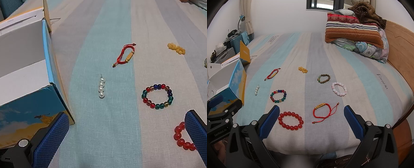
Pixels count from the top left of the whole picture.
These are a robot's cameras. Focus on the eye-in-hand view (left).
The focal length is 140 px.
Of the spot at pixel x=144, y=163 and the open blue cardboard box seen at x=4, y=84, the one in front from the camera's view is the spot at pixel x=144, y=163.
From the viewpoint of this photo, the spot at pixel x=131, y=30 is 46.5 cm away.
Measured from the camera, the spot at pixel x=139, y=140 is 23.1 cm away.
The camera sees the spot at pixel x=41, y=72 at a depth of 35.4 cm.
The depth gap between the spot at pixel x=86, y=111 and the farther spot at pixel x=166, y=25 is 21.2 cm.
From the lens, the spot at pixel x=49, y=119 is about 22.2 cm away.
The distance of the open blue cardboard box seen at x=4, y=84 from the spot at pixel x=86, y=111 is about 26.5 cm.
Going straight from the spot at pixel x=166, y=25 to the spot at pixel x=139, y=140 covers 45.9 cm.
